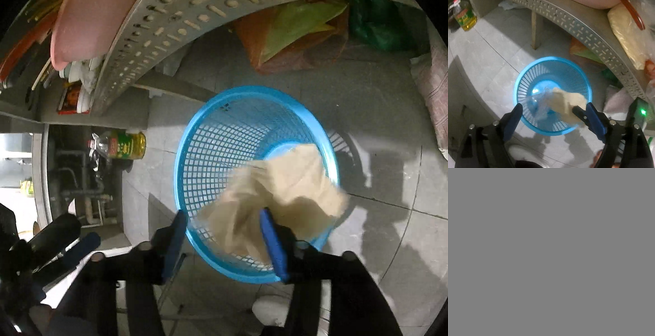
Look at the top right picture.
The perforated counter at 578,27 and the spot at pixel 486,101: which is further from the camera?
The spot at pixel 486,101.
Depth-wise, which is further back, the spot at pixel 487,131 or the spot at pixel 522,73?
The spot at pixel 522,73.
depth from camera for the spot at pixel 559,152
Approximately 0.455 meters.
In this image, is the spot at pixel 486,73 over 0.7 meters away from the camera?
No.
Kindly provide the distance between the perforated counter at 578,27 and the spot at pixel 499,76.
Approximately 0.462 meters.
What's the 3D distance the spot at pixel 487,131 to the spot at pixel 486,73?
Approximately 0.519 meters.
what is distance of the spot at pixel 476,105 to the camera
Approximately 0.415 meters.
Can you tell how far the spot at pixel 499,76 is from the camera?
Approximately 0.464 meters.
